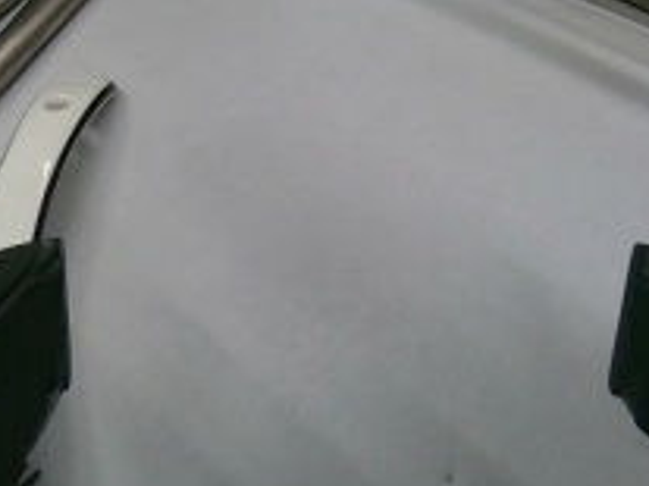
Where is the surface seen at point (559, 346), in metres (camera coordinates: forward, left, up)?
(0.138, -0.046, -0.020)

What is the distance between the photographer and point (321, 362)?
13.4 centimetres

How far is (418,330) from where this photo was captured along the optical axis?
0.14m

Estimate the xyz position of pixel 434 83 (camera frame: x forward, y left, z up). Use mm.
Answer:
(180, -28, 42)

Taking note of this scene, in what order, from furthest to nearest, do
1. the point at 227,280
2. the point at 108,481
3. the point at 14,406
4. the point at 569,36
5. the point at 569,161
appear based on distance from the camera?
1. the point at 569,36
2. the point at 569,161
3. the point at 227,280
4. the point at 108,481
5. the point at 14,406

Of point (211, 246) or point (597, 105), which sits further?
point (597, 105)

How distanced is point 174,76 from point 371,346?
0.09 metres

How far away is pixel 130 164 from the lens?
16.3cm

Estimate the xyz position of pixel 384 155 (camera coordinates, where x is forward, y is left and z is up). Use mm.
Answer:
(165, -14, 21)

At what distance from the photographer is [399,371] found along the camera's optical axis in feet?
0.44

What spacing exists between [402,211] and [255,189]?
3.4 cm

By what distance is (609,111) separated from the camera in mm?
175

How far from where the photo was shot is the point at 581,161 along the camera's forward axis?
166mm

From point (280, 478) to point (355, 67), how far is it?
0.11 metres

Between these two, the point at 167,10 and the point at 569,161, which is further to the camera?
the point at 167,10

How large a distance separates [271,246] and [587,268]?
0.221 feet

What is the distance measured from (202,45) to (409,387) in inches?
4.38

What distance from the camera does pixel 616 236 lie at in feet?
0.51

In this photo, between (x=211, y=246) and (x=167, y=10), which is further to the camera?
(x=167, y=10)

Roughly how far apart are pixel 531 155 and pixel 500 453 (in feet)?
0.24

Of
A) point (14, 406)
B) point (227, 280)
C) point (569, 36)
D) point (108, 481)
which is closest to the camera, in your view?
point (14, 406)

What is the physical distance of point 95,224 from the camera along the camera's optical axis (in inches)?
6.02

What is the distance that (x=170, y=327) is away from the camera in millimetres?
138
